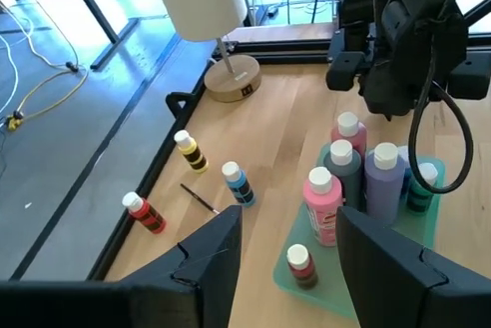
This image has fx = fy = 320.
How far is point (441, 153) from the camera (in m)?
0.555
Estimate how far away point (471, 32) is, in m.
0.694
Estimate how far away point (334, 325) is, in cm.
43.8
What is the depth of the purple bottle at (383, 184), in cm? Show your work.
Physical size: about 4.4 cm
Endpoints: (366, 184), (402, 184)
Apparent size = 402 - 366 = 36 px
Depth = focal length * physical size / apparent size = 320 * 4.4 / 36 = 39.1 cm
